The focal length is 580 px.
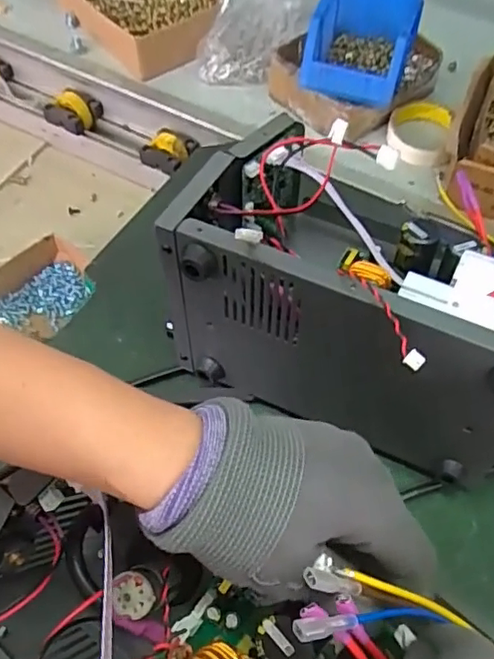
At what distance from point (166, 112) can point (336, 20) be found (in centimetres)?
23.0

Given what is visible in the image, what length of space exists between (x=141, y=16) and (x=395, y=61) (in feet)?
1.105

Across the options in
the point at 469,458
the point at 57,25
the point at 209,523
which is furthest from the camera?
the point at 57,25

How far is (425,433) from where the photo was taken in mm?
434

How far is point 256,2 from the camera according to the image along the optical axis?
87.1 cm

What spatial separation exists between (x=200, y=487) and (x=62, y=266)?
22.32 inches

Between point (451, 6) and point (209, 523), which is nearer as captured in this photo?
point (209, 523)

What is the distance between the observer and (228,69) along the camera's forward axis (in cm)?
81.3

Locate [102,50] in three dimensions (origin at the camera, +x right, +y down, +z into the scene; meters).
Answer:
(-0.183, -0.341, 0.861)

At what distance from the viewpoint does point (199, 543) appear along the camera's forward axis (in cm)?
20.6

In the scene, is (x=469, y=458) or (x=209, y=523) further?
(x=469, y=458)

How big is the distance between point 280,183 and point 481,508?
12.84 inches

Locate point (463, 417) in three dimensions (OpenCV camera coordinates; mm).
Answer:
(156, 67, 400)

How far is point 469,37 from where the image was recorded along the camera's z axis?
923 millimetres

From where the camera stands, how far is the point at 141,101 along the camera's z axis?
81.1 cm

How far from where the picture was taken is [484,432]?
399mm

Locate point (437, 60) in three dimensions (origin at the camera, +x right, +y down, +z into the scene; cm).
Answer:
(23.6, -31.0, 78.1)

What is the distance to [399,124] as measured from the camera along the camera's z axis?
766mm

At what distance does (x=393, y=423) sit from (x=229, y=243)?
18.5 cm

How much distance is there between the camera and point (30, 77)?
0.877m

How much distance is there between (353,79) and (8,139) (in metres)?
0.478

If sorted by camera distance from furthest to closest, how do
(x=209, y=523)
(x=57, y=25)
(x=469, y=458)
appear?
1. (x=57, y=25)
2. (x=469, y=458)
3. (x=209, y=523)
